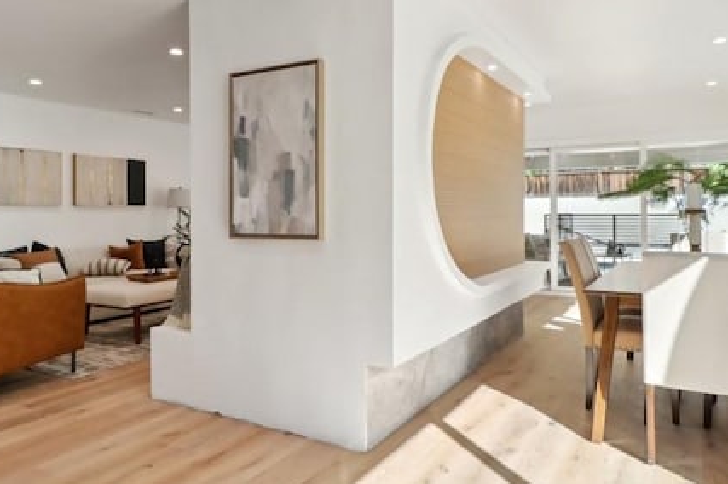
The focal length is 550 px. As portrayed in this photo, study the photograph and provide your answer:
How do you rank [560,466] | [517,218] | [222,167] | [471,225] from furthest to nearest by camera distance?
1. [517,218]
2. [471,225]
3. [222,167]
4. [560,466]

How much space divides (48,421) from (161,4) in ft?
8.56

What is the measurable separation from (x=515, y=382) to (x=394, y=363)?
143cm

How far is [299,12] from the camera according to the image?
2.92 metres

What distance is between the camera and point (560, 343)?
4821 mm

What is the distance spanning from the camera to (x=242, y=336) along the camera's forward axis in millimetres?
3193

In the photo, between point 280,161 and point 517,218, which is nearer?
point 280,161

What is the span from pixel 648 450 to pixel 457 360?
142 centimetres

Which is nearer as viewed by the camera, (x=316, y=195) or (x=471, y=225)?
(x=316, y=195)

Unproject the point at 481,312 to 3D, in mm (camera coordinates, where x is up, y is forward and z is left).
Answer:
(-469, 3656, -793)

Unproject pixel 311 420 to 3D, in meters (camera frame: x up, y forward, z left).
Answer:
(-0.94, 2.95, 0.27)

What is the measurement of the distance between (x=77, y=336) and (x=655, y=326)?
12.6 ft

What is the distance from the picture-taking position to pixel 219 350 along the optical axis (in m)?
3.29

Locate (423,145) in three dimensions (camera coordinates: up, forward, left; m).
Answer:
(0.54, 2.99, -0.33)

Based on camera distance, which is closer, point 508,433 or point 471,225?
point 508,433

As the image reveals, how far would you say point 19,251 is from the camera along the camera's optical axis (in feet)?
19.3

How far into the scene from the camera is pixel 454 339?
148 inches

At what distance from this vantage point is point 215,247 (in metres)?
3.30

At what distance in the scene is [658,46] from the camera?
171 inches

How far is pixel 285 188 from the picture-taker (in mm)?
2971

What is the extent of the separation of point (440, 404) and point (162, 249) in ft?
15.0

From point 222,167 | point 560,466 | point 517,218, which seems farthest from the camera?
point 517,218

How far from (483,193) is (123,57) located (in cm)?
321
